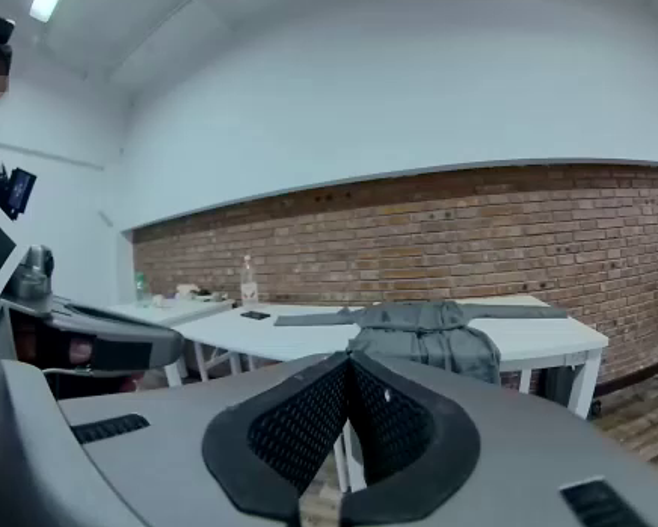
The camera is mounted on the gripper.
(1) Is the spot at (210, 255) nearer than 700 millimetres to the camera or not?
A) No
B) Yes
Solution: A) No
(2) What's the distance from my viewpoint to the spot at (387, 290)?
A) 823 millimetres
B) 560 millimetres
C) 381 millimetres
D) 1210 millimetres
Solution: D) 1210 millimetres
(3) Compute the depth difference, the spot at (356, 127) minus the spot at (331, 361).
A) 968 millimetres
B) 1861 millimetres
Solution: A) 968 millimetres
(4) Work out how far the spot at (331, 361) is from the spot at (535, 160).
A) 3102 millimetres
B) 2021 millimetres
C) 1317 millimetres
D) 4760 millimetres
Solution: C) 1317 millimetres
(5) Distance of the spot at (444, 236) from the lens?
A) 4384 millimetres
B) 2179 millimetres
C) 8818 millimetres
D) 1083 millimetres
Solution: D) 1083 millimetres
(6) I'm wondering how far the spot at (387, 290) is from the spot at (444, 236).
A) 422 millimetres
B) 279 millimetres
C) 122 millimetres
D) 184 millimetres
Solution: A) 422 millimetres
(7) How far from the camera would you say the spot at (535, 160) is?
A) 783 millimetres
B) 405 millimetres
C) 209 millimetres
Solution: A) 783 millimetres
(8) What's the camera's distance to the spot at (343, 178)?
A) 2058 millimetres
B) 1125 millimetres
C) 336 millimetres
D) 615 millimetres
Solution: B) 1125 millimetres
